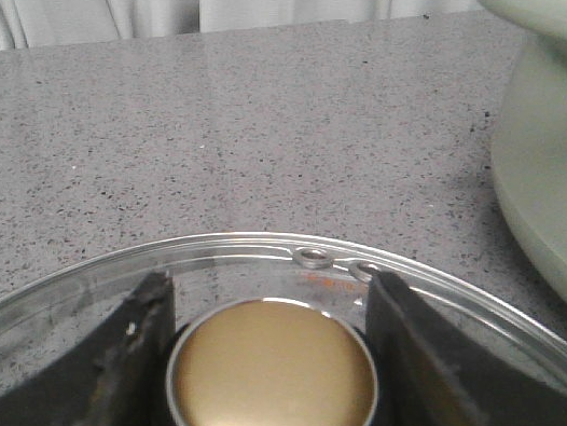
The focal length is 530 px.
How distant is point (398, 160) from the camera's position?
30.6 centimetres

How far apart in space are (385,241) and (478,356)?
0.547 feet

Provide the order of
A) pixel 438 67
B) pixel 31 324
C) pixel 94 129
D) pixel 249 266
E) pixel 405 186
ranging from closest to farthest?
pixel 31 324 < pixel 249 266 < pixel 405 186 < pixel 94 129 < pixel 438 67

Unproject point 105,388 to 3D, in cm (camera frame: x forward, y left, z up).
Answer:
(8.7, 2.9, -2.8)

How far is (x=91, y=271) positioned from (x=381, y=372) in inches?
6.35

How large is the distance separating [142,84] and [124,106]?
0.036 metres

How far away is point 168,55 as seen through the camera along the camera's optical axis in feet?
1.424

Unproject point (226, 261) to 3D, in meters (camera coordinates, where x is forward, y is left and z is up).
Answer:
(0.232, 0.025, -0.021)

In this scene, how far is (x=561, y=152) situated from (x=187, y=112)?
241 mm

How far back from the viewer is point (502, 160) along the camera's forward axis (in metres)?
0.220

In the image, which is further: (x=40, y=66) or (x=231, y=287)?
(x=40, y=66)

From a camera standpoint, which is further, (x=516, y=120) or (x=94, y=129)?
(x=94, y=129)

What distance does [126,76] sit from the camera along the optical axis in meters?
0.402

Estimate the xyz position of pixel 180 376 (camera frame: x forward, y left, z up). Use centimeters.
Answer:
(9.1, 1.7, -2.8)

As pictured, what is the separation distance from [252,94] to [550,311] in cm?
23.9

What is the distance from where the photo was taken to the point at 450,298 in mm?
220

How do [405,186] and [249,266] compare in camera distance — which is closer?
[249,266]

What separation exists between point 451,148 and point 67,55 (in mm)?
315

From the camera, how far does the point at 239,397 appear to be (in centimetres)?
8.8

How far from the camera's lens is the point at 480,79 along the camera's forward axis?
39.5 cm

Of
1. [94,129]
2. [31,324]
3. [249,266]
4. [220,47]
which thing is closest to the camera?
[31,324]

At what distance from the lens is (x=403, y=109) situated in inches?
14.06

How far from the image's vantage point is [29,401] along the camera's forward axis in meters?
0.067
